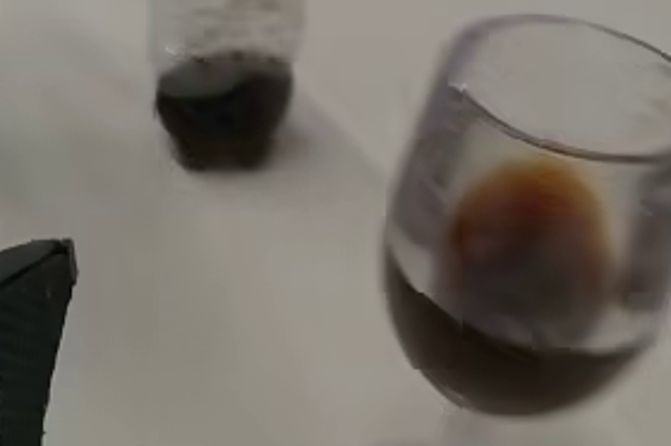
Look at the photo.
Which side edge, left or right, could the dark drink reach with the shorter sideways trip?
left
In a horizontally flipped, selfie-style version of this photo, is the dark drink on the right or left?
right
